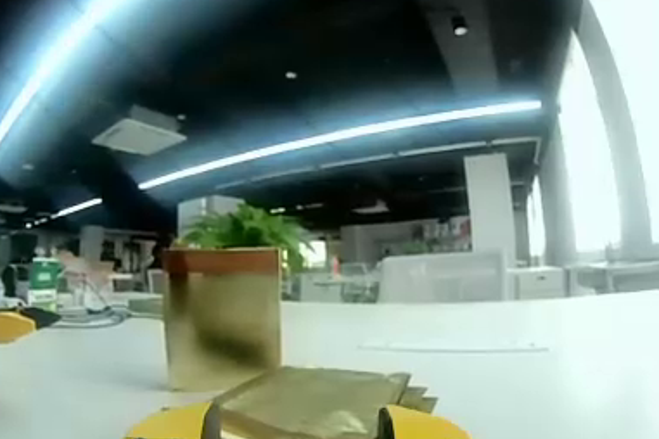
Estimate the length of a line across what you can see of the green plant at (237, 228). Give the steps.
Actual size ≈ 29.2 cm
Opposite edges: (199, 219), (299, 245)
Apparent size = sqrt((299 - 199)^2 + (245 - 219)^2) = 103 px
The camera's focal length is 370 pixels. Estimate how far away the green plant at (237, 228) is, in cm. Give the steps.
Depth = focal length * actual size / apparent size = 370 * 29.2 / 103 = 104.9 cm
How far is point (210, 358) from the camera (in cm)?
37.0
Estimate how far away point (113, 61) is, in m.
2.70
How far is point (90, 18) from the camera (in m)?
2.05
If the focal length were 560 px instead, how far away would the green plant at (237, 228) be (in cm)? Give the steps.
Depth = focal length * actual size / apparent size = 560 * 29.2 / 103 = 158.8 cm
